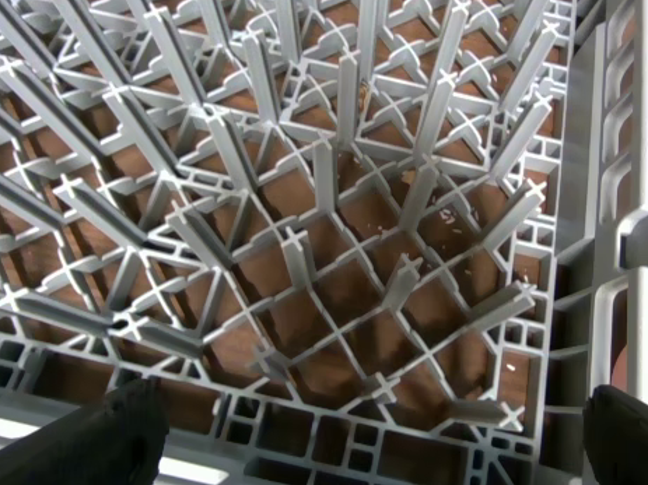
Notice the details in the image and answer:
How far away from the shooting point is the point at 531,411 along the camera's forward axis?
0.25 m

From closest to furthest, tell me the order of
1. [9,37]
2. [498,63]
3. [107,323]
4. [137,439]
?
1. [137,439]
2. [107,323]
3. [9,37]
4. [498,63]

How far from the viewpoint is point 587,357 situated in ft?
0.73

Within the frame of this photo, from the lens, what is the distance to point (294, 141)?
321mm

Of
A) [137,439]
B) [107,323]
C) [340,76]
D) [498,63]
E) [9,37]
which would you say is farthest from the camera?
[498,63]

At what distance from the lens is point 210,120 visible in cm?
22.8

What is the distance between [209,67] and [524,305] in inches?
10.44

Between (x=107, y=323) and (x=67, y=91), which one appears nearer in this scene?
(x=107, y=323)

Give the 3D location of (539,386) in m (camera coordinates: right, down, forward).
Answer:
(0.127, 0.085, 0.254)

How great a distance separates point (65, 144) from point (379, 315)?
0.790 ft

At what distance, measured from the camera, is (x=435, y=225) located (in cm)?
29.9

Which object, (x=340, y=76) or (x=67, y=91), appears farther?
(x=67, y=91)

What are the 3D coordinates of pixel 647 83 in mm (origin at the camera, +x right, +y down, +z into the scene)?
(171, -85, 221)

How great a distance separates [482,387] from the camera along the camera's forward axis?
264 millimetres

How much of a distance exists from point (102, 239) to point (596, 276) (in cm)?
29.6

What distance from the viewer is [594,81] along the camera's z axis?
0.28 meters

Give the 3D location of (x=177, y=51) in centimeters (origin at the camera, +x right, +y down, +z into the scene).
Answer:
(-8.5, -11.3, 27.8)

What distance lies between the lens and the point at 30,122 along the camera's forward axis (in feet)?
1.06

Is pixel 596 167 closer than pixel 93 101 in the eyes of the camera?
Yes

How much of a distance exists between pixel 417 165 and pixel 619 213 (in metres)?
0.13

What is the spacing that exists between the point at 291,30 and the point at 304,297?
18.2 centimetres

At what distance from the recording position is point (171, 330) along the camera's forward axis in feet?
0.78

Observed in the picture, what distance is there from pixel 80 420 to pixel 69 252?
24.7 cm
